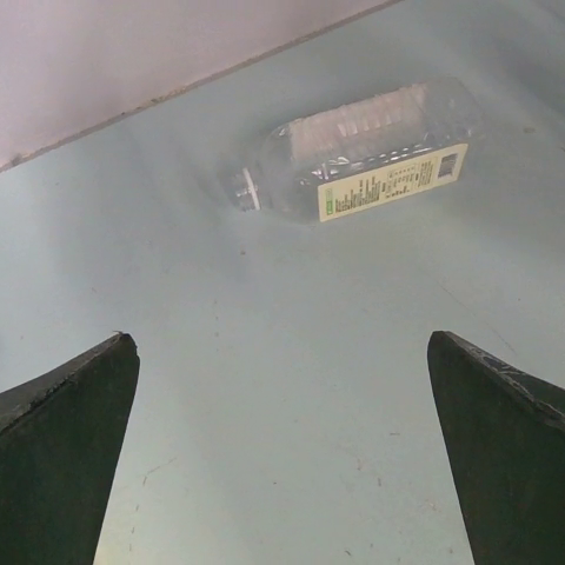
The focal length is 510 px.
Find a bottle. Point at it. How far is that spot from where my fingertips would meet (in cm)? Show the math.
Where the fingertips would meet: pixel (277, 343), depth ≈ 14.9 cm
Bottle: pixel (367, 153), depth ≈ 43.7 cm
Forward = object depth − fingertip depth = 43.7 − 14.9 = 28.8 cm
Right of the fingertips ≈ 7.3 cm
Down from the fingertips ≈ -13.0 cm
Distance = √(forward² + right² + down²) = √(28.8² + 7.3² + (-13.0)²) = 32.4 cm
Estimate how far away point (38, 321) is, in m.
0.462
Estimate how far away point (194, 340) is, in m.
0.437
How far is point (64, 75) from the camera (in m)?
0.546
